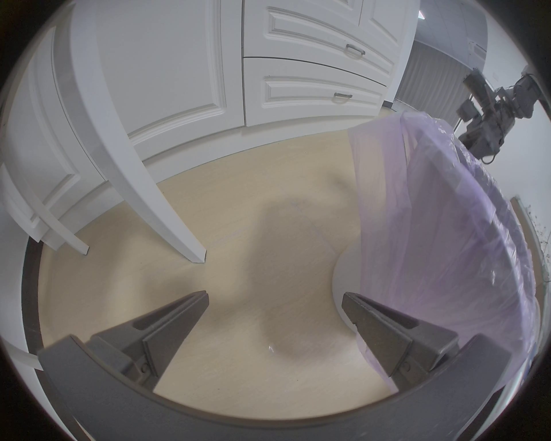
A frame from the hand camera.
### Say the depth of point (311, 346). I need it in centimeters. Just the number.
18.0

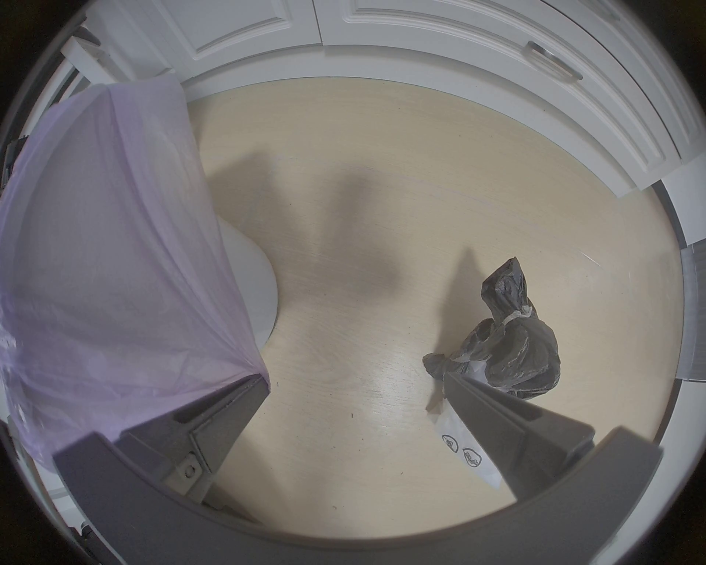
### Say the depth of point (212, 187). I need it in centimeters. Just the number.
26.9

